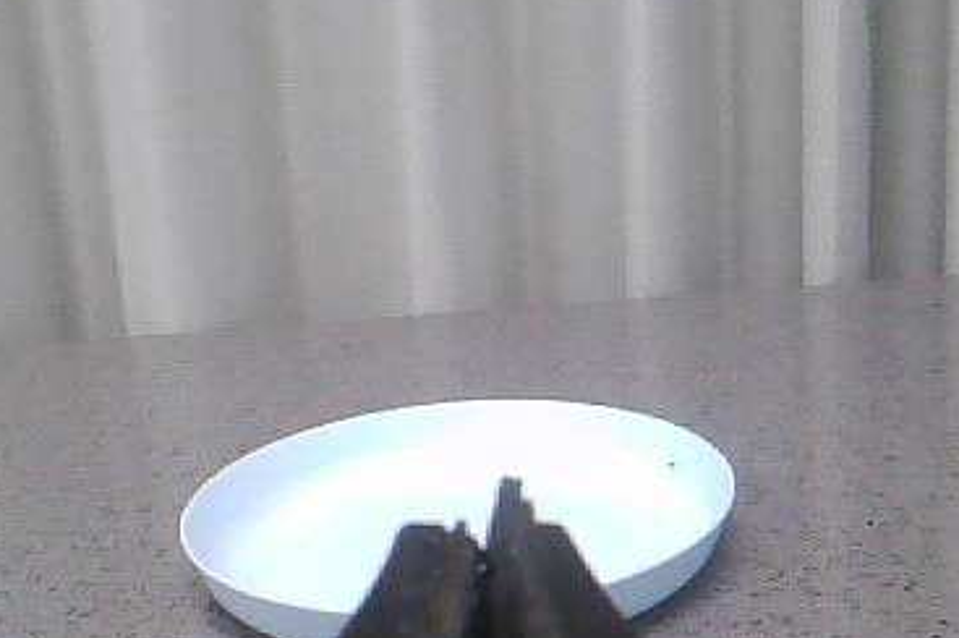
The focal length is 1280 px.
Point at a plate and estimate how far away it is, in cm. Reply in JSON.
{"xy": [437, 503], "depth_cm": 48.1}
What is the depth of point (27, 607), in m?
0.421
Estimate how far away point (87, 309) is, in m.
0.807
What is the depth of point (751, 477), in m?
0.485
